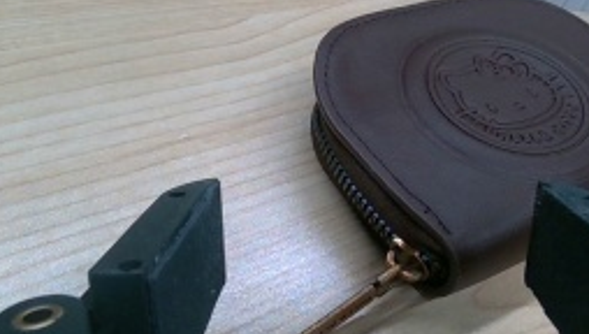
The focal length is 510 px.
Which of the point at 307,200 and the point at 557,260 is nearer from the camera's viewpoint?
the point at 557,260

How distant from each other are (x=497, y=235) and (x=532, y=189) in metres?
0.018

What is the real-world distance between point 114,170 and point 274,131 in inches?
1.88

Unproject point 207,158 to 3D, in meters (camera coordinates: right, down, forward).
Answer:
(-0.025, -0.002, 0.148)

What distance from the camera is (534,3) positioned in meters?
0.174

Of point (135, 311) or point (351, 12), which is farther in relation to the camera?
point (351, 12)

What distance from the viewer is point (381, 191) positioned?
4.80 inches

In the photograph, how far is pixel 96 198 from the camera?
5.33 inches

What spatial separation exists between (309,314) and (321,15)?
4.93 inches

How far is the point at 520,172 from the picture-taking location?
0.126m

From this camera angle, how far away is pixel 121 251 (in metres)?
0.072

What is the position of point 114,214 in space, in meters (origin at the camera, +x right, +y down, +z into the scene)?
(-0.046, 0.012, 0.133)

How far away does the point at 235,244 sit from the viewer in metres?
0.131

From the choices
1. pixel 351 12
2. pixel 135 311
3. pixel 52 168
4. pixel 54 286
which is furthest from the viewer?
pixel 351 12

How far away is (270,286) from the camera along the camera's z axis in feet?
0.410

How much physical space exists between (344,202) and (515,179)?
47 mm

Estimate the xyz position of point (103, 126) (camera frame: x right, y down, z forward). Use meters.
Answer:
(-0.055, -0.012, 0.151)

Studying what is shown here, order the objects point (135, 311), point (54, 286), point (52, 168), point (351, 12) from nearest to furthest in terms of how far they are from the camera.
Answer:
point (135, 311) < point (54, 286) < point (52, 168) < point (351, 12)

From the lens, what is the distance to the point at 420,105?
137 millimetres

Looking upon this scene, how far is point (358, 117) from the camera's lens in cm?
13.3

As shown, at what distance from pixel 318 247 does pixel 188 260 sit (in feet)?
0.192

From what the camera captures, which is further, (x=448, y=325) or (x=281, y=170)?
(x=281, y=170)

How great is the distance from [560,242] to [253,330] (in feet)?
0.229
